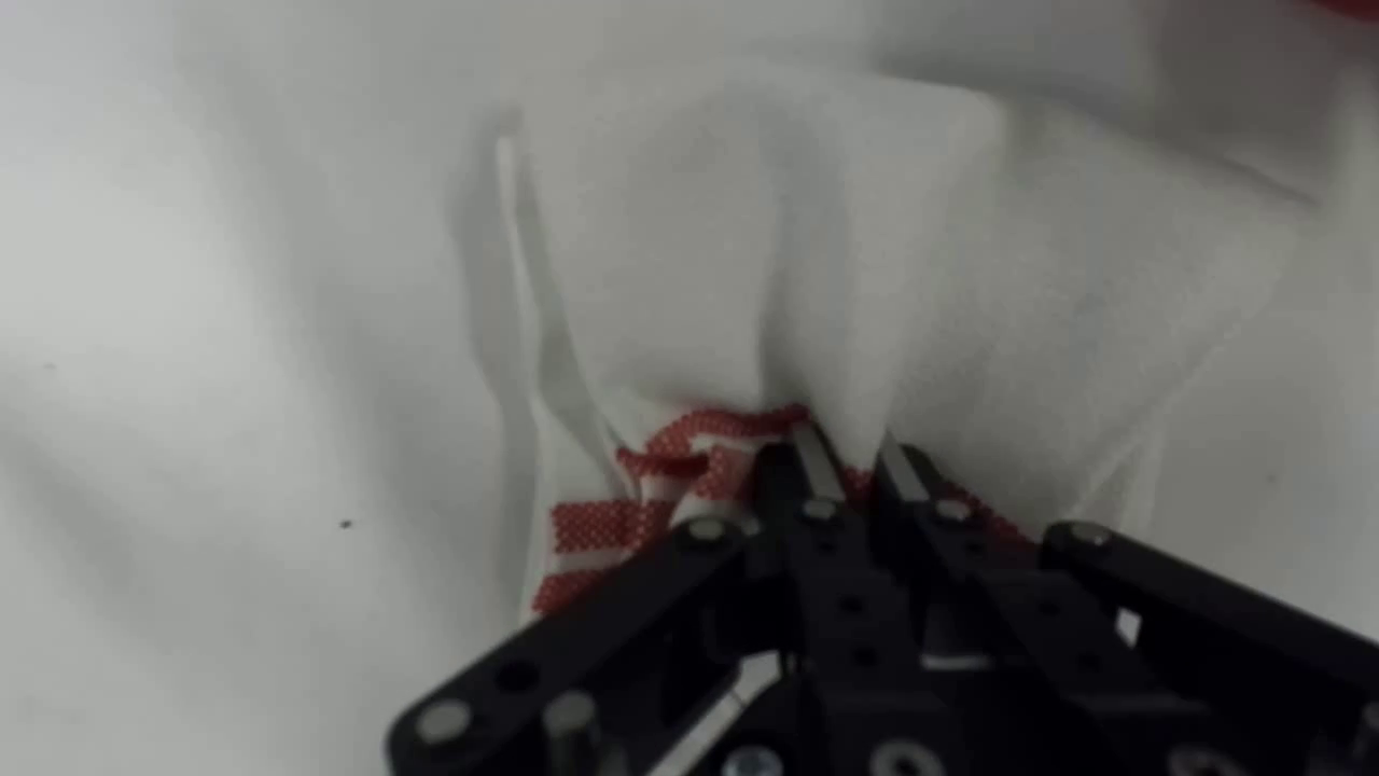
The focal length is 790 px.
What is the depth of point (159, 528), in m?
0.180
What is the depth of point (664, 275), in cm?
15.3
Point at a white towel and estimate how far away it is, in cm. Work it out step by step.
Pixel: (911, 257)
Opposite edges: (524, 344), (1274, 283)
Apparent span = √((1274 - 524)² + (344 - 283)²) = 752 px
Physical span ≈ 14.5 cm
Depth = focal length · physical span / apparent span = 790 · 14.5 / 752 = 15.2 cm
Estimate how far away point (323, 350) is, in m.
0.168
